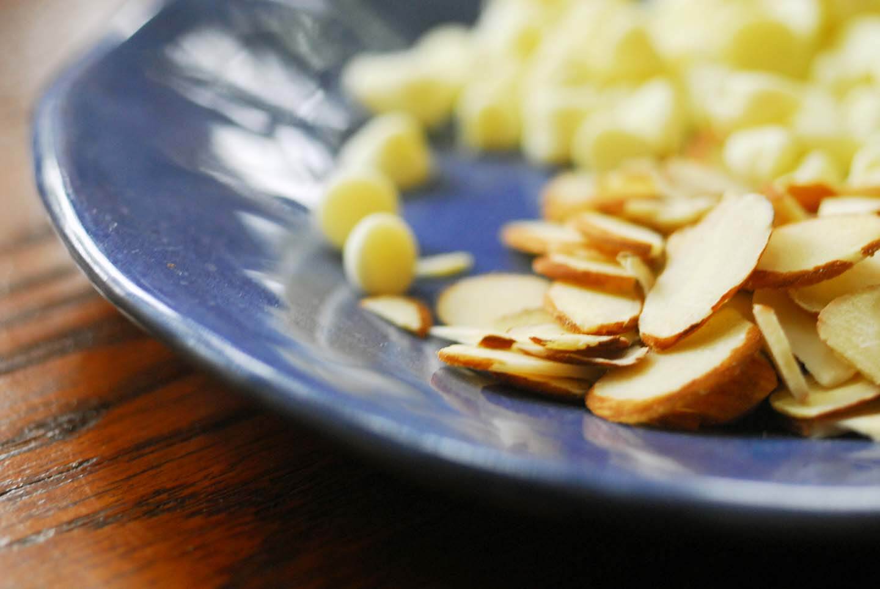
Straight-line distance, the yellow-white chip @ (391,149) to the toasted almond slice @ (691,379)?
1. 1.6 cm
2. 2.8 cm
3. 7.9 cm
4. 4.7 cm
3
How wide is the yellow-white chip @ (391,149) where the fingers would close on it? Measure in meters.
0.009 m
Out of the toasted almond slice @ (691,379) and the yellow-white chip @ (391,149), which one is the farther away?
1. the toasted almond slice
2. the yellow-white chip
2
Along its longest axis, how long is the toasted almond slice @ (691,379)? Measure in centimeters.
1.8 cm
